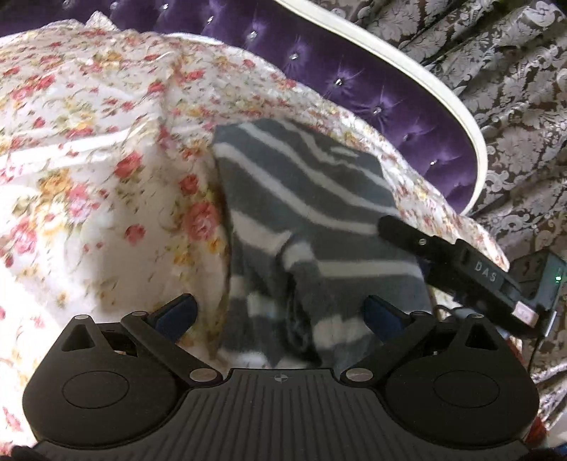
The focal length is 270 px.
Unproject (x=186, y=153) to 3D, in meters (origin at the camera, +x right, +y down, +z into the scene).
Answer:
(-0.072, -0.065, 0.189)

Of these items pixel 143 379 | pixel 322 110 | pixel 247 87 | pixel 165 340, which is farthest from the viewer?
pixel 322 110

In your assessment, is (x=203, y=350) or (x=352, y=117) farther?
(x=352, y=117)

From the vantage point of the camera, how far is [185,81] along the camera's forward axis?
273 millimetres

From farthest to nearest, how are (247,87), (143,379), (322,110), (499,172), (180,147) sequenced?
(499,172) > (322,110) > (247,87) > (180,147) > (143,379)

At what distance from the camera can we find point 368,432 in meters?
0.04

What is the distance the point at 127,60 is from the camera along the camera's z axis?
0.24 m

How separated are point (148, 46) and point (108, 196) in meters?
0.29

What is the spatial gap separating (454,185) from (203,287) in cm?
64.7

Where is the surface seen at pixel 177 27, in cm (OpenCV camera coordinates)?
(-19.9, -40.9, 36.4)

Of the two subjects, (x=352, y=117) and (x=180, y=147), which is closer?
(x=180, y=147)

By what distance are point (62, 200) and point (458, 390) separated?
21.3cm

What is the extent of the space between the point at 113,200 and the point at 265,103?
259 mm

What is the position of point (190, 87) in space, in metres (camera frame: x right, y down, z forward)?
(-0.107, -0.179, 0.267)

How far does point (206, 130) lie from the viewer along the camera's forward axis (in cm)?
23.4

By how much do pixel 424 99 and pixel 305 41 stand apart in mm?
272

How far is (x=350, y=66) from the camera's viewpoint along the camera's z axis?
42.0 centimetres

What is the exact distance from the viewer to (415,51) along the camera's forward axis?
0.40 meters

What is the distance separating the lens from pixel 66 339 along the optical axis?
0.06 metres

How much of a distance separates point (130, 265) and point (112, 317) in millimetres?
33

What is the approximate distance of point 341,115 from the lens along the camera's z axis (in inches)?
17.78

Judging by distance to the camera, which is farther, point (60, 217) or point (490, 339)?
point (60, 217)

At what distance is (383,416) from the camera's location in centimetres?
4.4
